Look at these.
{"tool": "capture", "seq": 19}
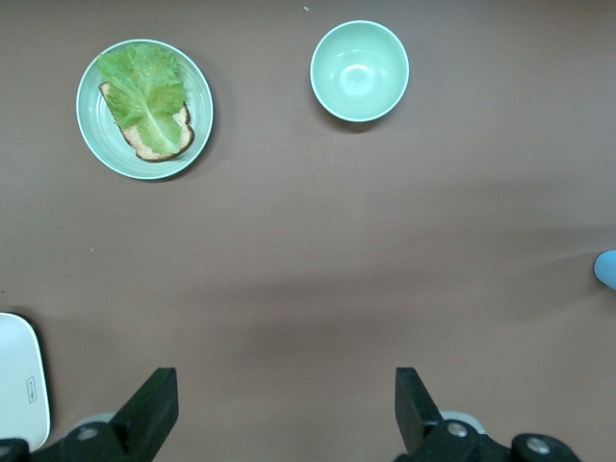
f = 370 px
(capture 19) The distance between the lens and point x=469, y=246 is 588 mm.
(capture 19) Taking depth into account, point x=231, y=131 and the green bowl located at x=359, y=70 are 212 mm apart.
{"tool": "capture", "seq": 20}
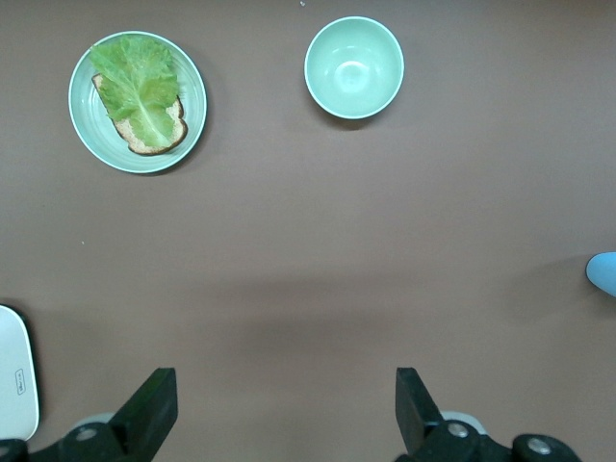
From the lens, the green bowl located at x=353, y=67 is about 544 mm away.
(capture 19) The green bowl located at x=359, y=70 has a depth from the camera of 548 mm.
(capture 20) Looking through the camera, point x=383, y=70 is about 533 mm away.
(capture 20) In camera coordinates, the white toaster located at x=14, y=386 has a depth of 559 mm.
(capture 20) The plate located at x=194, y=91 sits 551 mm from the camera.
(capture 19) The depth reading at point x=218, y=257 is 589 mm.
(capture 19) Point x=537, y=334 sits 603 mm from the camera.
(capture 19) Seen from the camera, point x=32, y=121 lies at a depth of 567 mm.
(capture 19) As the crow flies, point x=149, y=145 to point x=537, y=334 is 671 mm.
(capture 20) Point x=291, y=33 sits 550 mm from the camera.
